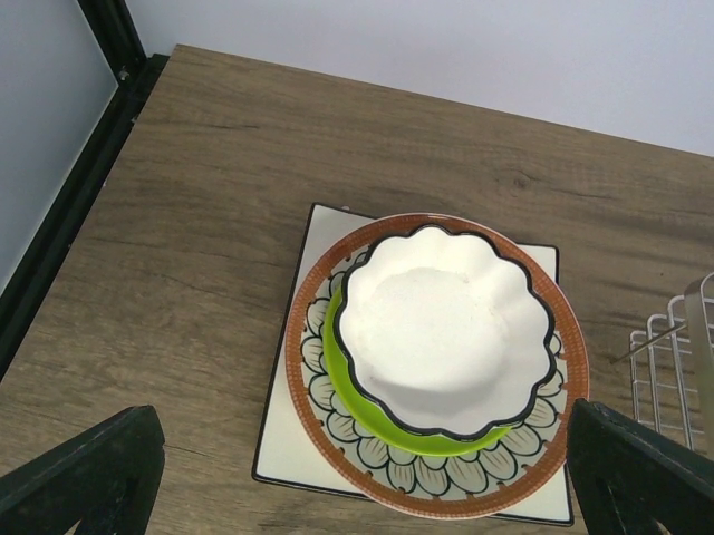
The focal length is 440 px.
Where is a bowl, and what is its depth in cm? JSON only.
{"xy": [444, 328], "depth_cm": 31.1}
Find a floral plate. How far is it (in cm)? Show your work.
Location: (472, 485)
Edges: (324, 254), (548, 478)
Apparent size = √((548 − 324)² + (478 − 254)²) = 317 px
Real size ≈ 20.3 cm
Distance from the camera = focal length × real size / apparent size = 440 × 20.3 / 317 = 28.2 cm
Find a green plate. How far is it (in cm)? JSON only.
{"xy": [365, 411], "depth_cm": 27.2}
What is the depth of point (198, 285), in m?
0.352
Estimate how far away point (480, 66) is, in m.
0.428
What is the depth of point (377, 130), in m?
0.441
